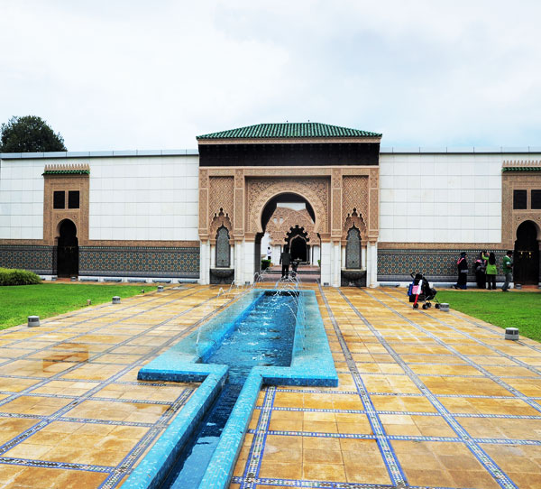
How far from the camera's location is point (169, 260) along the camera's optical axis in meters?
12.3

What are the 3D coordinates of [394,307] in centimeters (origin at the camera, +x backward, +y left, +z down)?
(-761, -237, 120)

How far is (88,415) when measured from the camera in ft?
8.46

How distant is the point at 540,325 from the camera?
573 cm

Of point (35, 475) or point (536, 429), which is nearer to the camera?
point (35, 475)

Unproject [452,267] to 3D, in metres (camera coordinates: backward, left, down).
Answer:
(-11.47, -5.25, 0.66)

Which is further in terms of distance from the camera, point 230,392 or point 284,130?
point 284,130

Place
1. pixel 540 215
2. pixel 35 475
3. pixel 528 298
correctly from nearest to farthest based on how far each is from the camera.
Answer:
pixel 35 475
pixel 528 298
pixel 540 215

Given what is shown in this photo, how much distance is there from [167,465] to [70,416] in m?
0.99

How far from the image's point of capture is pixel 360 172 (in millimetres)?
11445

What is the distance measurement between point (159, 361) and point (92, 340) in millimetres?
1515

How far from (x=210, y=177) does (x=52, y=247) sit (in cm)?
558

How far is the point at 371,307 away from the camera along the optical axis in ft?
24.9

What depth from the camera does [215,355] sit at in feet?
13.8

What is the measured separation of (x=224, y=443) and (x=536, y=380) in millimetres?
2808

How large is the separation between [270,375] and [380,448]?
1212mm

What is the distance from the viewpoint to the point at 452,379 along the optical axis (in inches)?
133

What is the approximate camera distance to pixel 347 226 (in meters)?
11.6

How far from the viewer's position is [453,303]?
8.12 metres

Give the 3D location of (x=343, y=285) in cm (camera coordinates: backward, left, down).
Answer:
(-1173, -214, 121)

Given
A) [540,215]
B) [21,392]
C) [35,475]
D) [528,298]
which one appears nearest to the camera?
[35,475]

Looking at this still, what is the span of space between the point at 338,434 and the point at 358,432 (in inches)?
4.9

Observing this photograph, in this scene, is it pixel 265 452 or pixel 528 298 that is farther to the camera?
pixel 528 298
